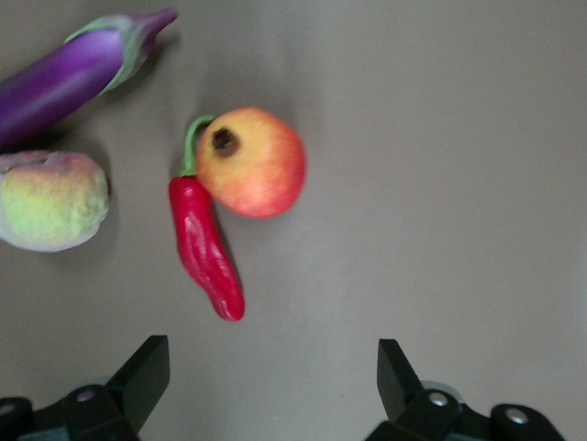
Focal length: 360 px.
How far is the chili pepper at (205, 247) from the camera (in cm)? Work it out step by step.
Real span ≈ 15.1 cm
Opposite edges: (186, 134), (217, 314)
Span in the image = √((217 - 186)² + (314 - 134)²) = 183 px
Depth = focal length × real span / span in the image = 360 × 15.1 / 183 = 29.7 cm
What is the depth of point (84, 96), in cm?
24.5
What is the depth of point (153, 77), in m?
0.269
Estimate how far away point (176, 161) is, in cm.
28.7
